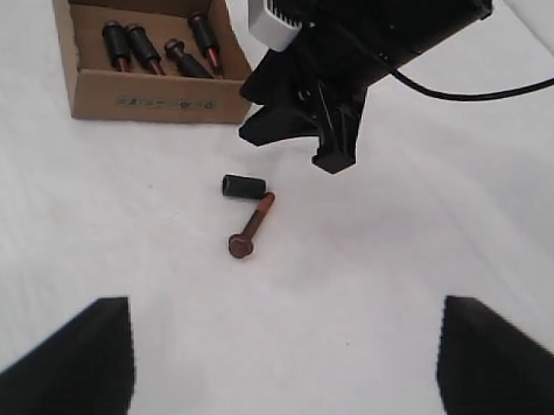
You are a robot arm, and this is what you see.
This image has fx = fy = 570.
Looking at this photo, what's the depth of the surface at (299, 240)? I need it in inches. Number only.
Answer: 18.3
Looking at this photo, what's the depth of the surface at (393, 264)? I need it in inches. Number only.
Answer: 19.2
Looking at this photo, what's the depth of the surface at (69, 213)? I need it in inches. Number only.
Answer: 15.9
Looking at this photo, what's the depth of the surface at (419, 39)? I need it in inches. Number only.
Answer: 12.0
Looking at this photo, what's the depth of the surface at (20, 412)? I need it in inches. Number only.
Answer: 3.0
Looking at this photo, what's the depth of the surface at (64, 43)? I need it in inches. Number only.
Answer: 18.2
